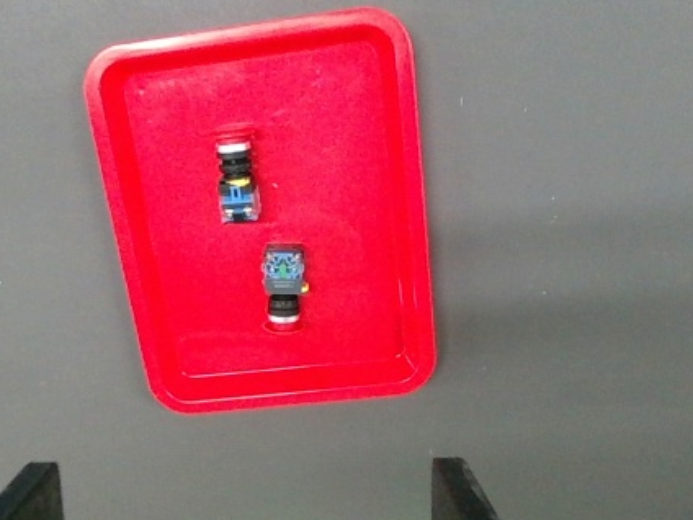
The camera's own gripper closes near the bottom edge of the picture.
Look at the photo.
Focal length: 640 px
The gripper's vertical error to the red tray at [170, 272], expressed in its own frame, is 1.6 cm up.
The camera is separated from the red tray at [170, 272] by 58.3 cm.
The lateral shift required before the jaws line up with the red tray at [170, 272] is 9.9 cm left.
